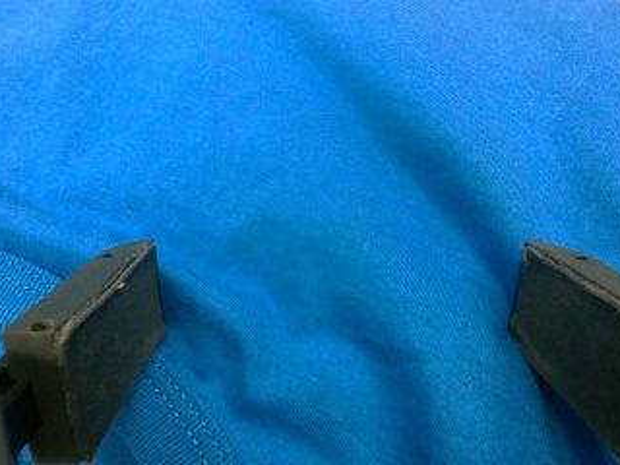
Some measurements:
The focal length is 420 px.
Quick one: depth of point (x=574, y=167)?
10.5 cm.
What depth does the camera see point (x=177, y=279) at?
9.5 cm.
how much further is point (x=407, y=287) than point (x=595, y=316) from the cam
2.6 cm.
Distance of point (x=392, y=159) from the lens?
10.8 cm.
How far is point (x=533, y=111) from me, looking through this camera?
11.3 cm.
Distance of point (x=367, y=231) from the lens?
9.9 cm.
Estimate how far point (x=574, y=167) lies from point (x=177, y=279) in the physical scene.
9.9 cm.
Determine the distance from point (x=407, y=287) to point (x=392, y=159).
3.3 cm.
